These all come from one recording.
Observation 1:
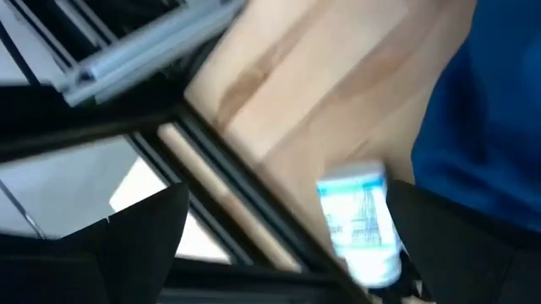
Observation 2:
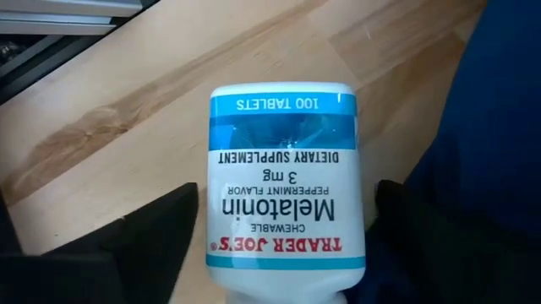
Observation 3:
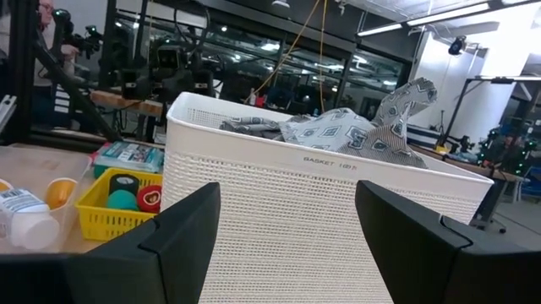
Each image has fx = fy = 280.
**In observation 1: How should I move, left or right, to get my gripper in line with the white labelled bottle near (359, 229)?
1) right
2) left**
1)

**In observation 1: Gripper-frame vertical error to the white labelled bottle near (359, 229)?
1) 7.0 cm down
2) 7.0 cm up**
1)

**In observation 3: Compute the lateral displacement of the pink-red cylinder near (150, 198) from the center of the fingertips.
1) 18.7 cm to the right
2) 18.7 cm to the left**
2)

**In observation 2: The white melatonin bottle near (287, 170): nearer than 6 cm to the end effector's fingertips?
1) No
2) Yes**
2)

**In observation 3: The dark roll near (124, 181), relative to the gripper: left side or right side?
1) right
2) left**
2)

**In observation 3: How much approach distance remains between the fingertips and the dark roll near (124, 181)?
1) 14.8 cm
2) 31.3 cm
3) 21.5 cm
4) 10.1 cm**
2)

